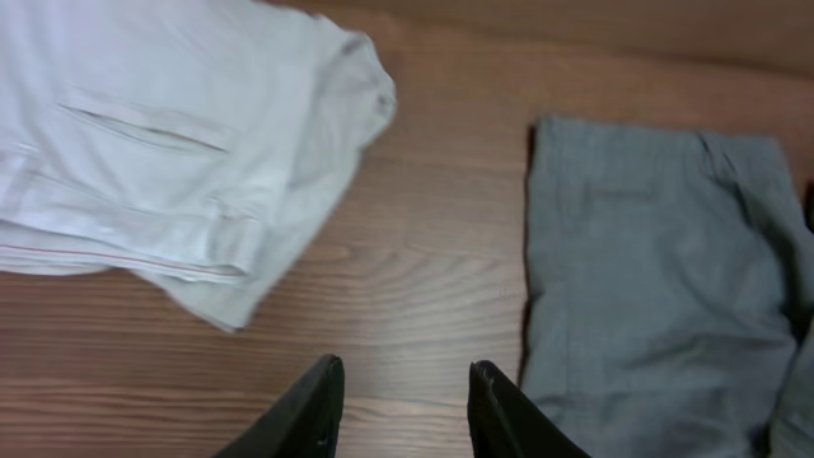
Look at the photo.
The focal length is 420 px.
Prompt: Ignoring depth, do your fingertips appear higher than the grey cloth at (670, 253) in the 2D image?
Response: No.

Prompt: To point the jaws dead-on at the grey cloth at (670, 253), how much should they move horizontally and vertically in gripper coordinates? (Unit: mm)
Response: Right: 257 mm and down: 126 mm.

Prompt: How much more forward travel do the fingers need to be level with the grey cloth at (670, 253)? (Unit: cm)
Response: 28.2 cm.

